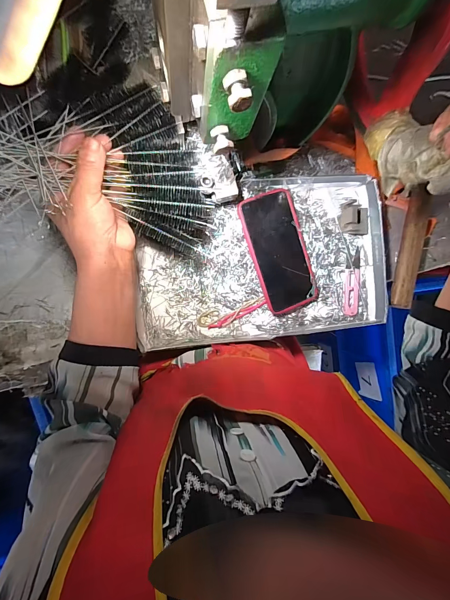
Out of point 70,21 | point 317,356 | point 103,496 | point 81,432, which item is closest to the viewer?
point 103,496

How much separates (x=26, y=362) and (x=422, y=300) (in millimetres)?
488

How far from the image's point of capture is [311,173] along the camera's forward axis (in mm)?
435

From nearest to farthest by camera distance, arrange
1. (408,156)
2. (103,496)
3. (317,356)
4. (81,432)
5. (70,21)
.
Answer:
1. (103,496)
2. (408,156)
3. (81,432)
4. (70,21)
5. (317,356)

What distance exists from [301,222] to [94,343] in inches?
12.37

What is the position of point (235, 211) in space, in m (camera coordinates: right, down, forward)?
(0.014, -0.118, 0.391)

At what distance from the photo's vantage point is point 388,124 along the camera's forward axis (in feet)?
0.918

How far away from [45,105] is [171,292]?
0.795 ft

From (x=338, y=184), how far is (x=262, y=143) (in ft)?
0.532

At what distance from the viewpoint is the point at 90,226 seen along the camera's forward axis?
0.265m

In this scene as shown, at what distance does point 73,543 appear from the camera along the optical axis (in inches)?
7.45

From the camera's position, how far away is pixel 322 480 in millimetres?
216

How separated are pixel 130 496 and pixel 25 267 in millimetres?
316

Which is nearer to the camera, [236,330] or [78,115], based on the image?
[78,115]

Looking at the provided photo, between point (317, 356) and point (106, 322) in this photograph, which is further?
point (317, 356)

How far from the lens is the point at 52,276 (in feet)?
1.264

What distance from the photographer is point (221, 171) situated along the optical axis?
33.9cm

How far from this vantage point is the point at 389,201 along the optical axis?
0.452 m

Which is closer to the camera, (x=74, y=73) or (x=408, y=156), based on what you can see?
(x=408, y=156)

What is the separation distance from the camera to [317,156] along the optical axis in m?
0.435

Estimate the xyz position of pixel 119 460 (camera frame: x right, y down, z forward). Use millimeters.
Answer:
(-88, 135, 245)

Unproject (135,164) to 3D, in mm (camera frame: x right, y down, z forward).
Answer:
(-93, -141, 305)

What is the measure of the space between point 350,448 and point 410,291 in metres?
0.293
